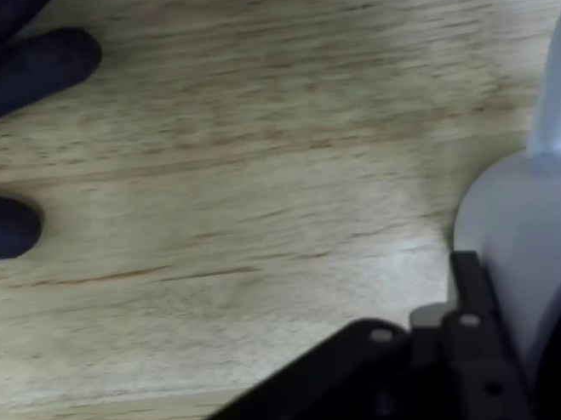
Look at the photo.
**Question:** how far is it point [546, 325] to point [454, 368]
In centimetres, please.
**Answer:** About 2.5 cm.

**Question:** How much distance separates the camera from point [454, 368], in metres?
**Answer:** About 0.100 m.

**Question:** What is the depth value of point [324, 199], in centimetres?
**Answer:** About 24.0 cm.

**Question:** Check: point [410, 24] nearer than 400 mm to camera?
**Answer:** Yes.

